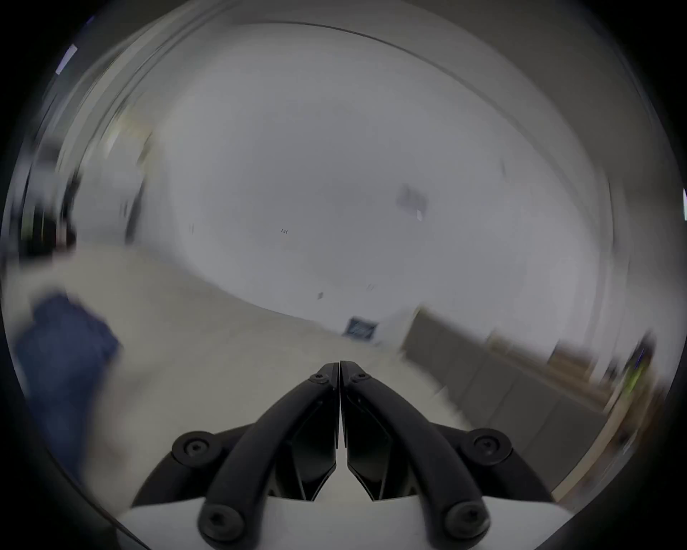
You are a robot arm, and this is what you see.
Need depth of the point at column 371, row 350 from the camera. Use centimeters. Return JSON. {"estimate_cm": 93.7}
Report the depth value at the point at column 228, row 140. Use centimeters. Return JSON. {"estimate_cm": 106.4}
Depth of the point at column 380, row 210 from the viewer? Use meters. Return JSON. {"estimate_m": 1.186}
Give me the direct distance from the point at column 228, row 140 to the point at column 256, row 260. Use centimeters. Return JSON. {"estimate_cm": 90.1}
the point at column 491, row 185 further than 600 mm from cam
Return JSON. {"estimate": true}
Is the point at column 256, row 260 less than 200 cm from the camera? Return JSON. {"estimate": true}
